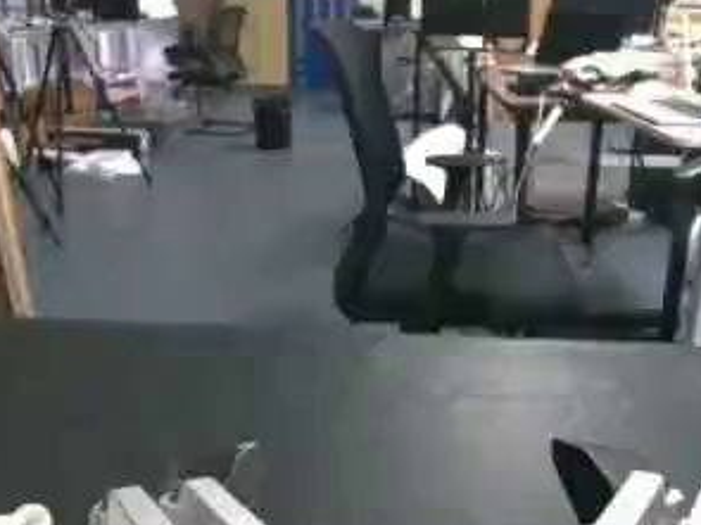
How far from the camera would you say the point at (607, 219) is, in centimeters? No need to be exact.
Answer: Approximately 383 cm.
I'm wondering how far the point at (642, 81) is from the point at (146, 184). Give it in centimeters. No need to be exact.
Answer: Approximately 317 cm.
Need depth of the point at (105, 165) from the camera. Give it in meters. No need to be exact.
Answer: Approximately 4.85 m.
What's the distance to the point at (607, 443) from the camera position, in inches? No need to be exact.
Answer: Approximately 19 in.
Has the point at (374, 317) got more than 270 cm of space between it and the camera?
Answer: No.
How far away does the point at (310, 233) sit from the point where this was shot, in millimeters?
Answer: Approximately 3739 mm.
